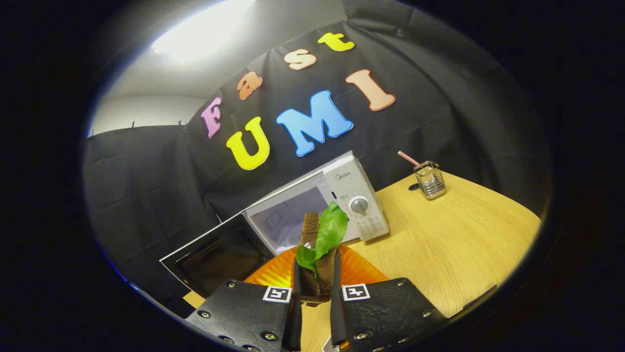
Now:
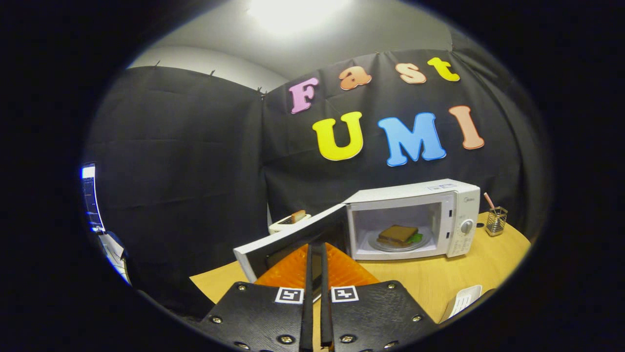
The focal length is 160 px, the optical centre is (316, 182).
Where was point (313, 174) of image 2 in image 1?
[242, 187]
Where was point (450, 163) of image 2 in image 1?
[362, 130]
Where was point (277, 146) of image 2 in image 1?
[207, 172]
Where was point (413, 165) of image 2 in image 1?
[324, 146]
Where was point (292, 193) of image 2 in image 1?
[234, 209]
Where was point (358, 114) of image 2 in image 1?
[258, 119]
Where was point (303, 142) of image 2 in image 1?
[224, 161]
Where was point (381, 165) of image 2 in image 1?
[293, 157]
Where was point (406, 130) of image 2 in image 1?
[304, 117]
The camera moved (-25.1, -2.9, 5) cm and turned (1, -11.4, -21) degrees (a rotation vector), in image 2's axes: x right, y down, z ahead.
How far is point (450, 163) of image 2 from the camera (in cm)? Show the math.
Same point in image 1: (362, 130)
Lens distortion: too large to triangulate
Estimated depth ~ 60.7 cm
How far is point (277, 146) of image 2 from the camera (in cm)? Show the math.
Same point in image 1: (207, 172)
Lens distortion: too large to triangulate
Estimated depth ~ 113.0 cm
